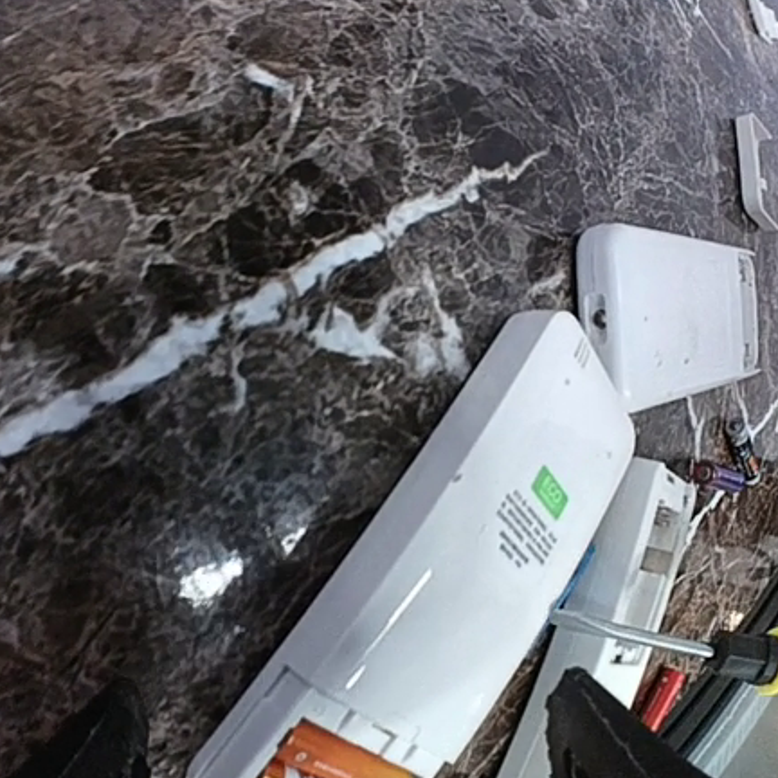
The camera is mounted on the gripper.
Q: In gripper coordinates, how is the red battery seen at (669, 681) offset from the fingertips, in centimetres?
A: 13.6 right, 11.2 down, 8.1 forward
